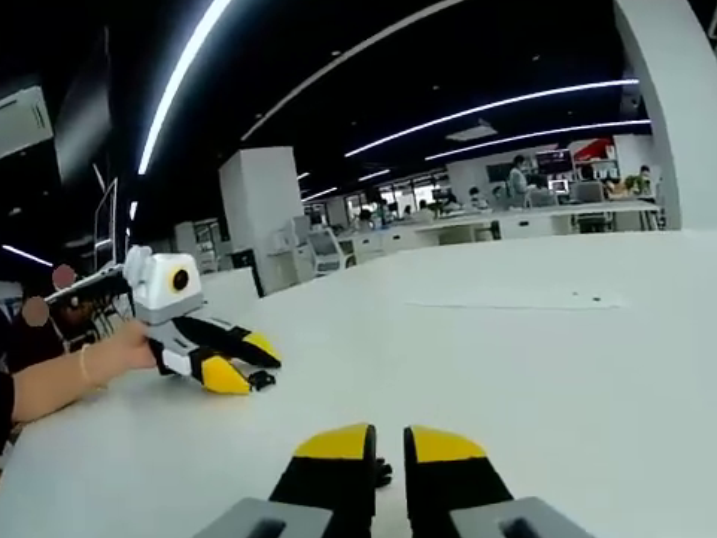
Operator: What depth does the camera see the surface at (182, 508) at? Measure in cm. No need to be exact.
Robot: 14 centimetres.
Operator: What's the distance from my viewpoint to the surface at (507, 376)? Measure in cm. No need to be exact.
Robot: 25 centimetres.
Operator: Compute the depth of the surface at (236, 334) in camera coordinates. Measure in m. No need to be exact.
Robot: 0.33 metres.
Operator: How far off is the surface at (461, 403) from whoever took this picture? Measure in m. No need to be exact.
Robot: 0.23 metres.
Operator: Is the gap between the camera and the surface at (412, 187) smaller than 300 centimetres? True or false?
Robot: False.
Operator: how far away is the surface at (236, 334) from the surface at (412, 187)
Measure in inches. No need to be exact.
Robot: 209 inches.
